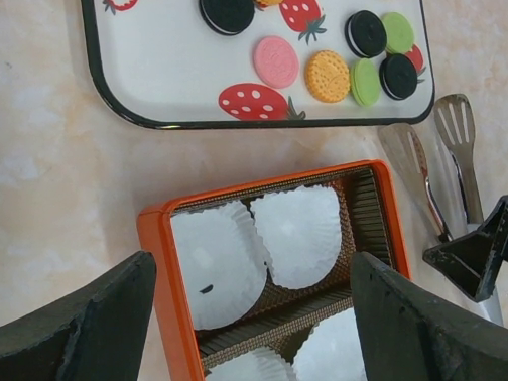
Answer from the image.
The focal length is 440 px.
- My fingers vs the strawberry-printed tray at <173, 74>: how far apart, left to right? Roughly is fine.
- Left 6 centimeters
- Need the left-right offset of the orange compartmented box at <277, 322> wrt the fingertips. Roughly is fine.
- Right 2 centimeters
- What is the Euclidean distance from the gripper fingertips to the green cookie at <364, 72>? Roughly is fine.
- 33 centimeters
- State the distance between the gripper fingertips and the orange cookie at <328, 74>. Roughly is fine.
- 29 centimeters
- What's the distance to the strawberry-printed tray from the camera position? Roughly is fine.
- 33 centimeters
